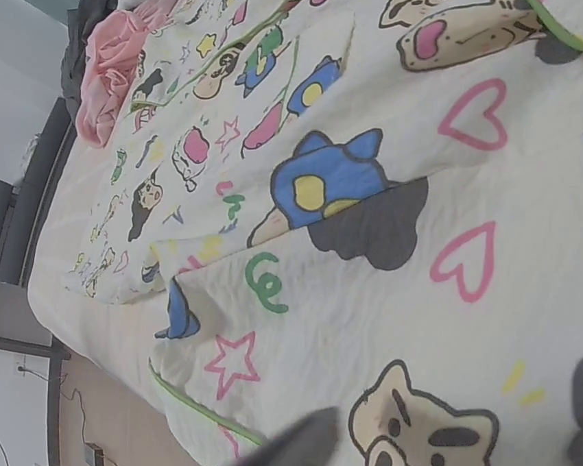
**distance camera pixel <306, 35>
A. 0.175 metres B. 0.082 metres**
A.

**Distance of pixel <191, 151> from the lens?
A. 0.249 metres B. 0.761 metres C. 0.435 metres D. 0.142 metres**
A.

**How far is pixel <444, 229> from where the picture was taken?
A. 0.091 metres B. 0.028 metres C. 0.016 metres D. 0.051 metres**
A.

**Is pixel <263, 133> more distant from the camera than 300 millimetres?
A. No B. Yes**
A.

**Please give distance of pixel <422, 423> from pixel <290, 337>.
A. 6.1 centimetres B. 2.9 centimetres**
A.

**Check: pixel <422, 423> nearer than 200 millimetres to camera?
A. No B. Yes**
B.

